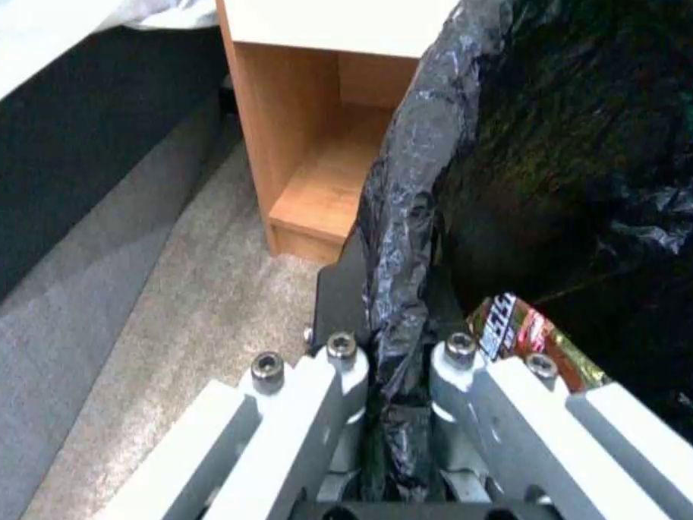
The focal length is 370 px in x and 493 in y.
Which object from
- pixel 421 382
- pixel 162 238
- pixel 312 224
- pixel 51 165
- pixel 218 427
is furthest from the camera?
pixel 162 238

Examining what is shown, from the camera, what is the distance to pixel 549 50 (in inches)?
5.42

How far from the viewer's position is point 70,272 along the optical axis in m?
0.45

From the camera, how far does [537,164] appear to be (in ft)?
0.60

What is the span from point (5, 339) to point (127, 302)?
7.40 inches

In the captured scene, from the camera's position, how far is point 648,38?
0.14 meters

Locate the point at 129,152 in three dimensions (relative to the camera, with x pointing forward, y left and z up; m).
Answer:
(0.468, 0.278, 0.104)

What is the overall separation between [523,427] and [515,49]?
10.0cm

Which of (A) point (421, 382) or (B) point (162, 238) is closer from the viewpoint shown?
(A) point (421, 382)

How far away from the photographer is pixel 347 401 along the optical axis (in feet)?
0.29

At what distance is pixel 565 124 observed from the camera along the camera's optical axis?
6.66 inches

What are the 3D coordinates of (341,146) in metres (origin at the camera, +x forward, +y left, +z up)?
(0.679, 0.009, 0.155)

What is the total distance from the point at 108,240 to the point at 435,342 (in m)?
0.55

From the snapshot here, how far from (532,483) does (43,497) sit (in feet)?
1.83

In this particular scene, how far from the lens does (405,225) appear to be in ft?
0.32

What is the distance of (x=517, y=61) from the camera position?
13.2cm

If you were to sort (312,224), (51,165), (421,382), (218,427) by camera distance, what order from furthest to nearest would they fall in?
(312,224) > (51,165) > (421,382) > (218,427)

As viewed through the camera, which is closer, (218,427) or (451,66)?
(218,427)

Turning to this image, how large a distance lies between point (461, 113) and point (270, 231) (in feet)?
1.72

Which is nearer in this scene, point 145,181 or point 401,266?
point 401,266

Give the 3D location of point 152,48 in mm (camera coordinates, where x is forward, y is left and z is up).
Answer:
(460, 245, 200)

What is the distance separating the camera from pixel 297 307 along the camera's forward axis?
56.4cm

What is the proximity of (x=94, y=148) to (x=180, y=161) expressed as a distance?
28.5 cm
